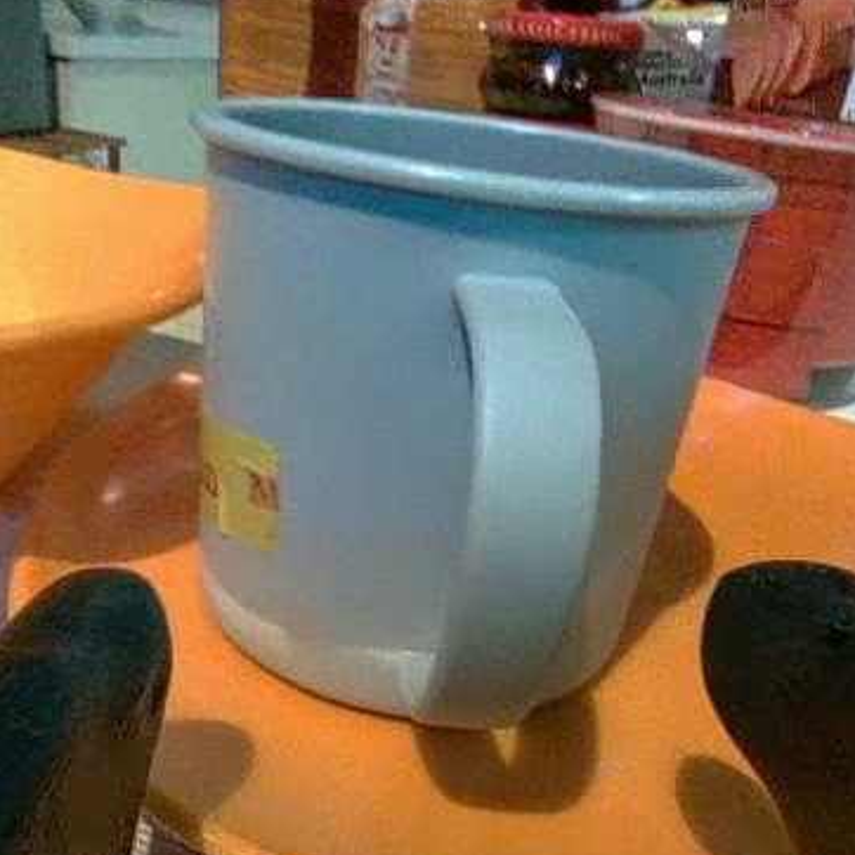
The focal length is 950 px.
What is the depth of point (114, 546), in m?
0.17
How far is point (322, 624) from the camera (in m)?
0.14
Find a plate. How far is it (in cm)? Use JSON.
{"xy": [601, 834], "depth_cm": 12.3}
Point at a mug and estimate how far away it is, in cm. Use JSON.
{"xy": [464, 303], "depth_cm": 10.6}
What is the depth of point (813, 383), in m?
0.31
